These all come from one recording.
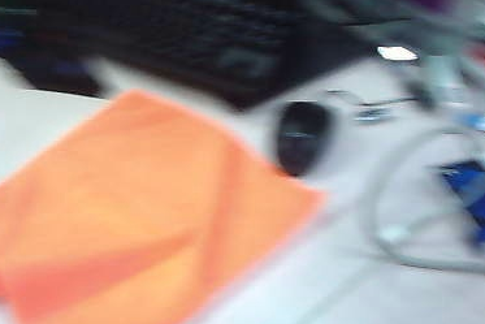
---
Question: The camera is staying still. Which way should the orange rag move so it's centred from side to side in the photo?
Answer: right

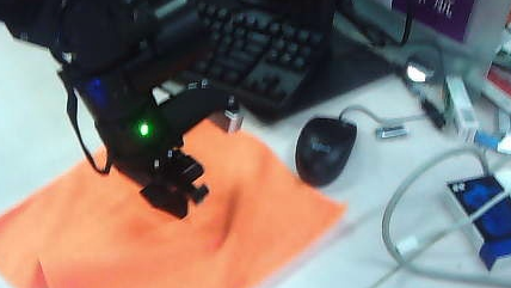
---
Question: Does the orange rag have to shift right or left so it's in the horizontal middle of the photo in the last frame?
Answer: right

